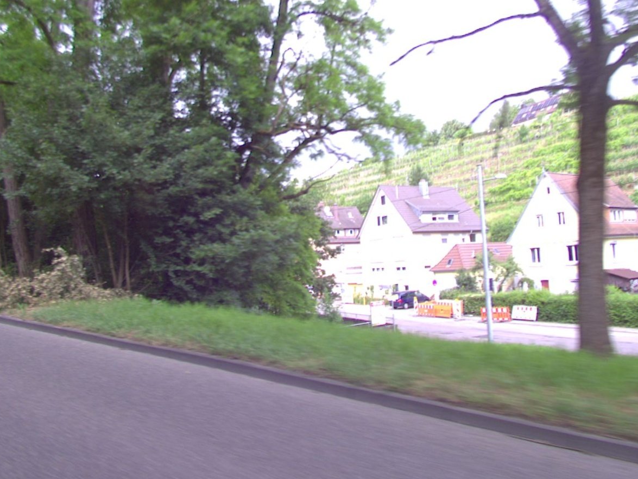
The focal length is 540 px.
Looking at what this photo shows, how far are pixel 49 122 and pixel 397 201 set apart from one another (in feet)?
164

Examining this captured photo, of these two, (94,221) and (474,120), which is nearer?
(474,120)

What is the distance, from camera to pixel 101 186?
43.3 ft

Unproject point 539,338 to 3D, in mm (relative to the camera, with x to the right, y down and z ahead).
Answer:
(12708, 5512, 31081)

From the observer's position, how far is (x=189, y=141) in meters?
14.2

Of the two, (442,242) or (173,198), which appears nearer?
(173,198)

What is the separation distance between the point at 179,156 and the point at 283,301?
6138mm

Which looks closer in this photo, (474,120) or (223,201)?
(474,120)

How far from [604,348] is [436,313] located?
19040mm

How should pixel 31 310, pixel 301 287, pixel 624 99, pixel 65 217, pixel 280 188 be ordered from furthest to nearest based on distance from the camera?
pixel 301 287, pixel 280 188, pixel 65 217, pixel 31 310, pixel 624 99

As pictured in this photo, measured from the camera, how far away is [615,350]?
25009 millimetres

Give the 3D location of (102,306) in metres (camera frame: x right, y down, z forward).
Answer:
(-4.42, 1.32, 11.08)

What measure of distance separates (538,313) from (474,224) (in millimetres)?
27308

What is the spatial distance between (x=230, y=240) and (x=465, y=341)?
2114 cm

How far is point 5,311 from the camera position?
11.3 meters

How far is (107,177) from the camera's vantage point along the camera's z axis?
1409 cm

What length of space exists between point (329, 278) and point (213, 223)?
800 inches

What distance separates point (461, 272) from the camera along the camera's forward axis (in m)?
46.0

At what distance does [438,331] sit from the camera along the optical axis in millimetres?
37757

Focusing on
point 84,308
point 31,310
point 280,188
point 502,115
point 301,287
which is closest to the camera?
point 502,115

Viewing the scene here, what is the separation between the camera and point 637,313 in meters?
31.1

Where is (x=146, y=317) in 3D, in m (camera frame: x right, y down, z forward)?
(-2.85, 1.25, 9.00)

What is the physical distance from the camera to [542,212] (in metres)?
44.3
